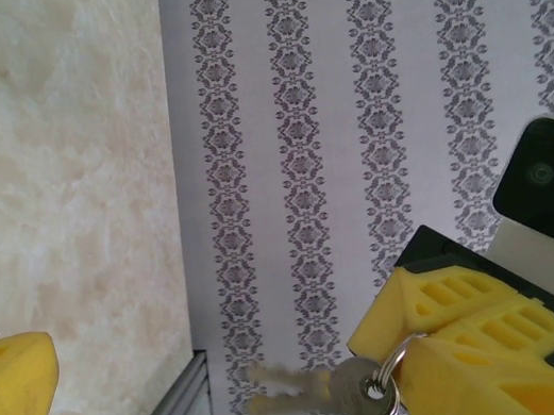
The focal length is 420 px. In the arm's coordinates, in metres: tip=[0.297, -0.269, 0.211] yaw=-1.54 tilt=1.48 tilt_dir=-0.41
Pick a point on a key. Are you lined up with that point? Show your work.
Key: at (366, 397)
Where the gripper would land if lowered straight down: left of the image
Gap right in the image ~ 0.026 m
Gap up in the image ~ -0.005 m
Image right, in the arm's axes = (cos(yaw), sin(yaw)) = (cos(-1.54), sin(-1.54)) = (0.031, -1.000)
Image up, in the arm's axes = (-sin(yaw), cos(yaw)) = (1.000, 0.031)
Move = gap right * image right + gap up * image up = 0.026 * (0.031, -1.000) + (-0.005) * (1.000, 0.031) = (-0.004, -0.026) m
New position = tip + move = (0.297, -0.269) + (-0.004, -0.026) = (0.293, -0.295) m
Distance to move = sqrt((-0.004)**2 + (-0.026)**2) = 0.026 m
Lined up (within 0.02 m)? 0.026 >= 0.02, so no
